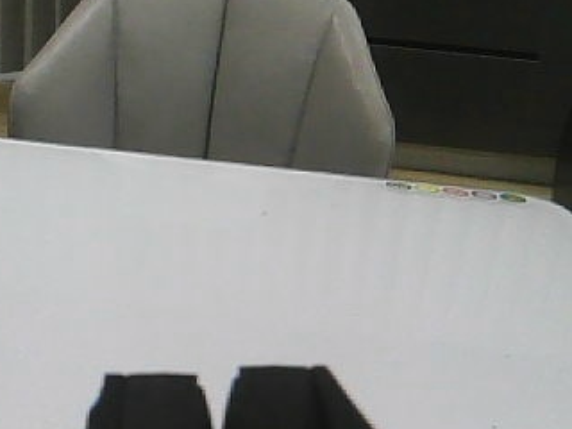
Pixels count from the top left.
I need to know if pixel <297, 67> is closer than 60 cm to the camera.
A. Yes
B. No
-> B
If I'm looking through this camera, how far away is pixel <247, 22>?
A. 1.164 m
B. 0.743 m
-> A
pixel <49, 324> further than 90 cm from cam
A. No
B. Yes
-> A
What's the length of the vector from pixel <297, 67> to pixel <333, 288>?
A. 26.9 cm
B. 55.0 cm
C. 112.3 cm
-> B
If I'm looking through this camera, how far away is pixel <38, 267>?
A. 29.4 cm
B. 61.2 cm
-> B
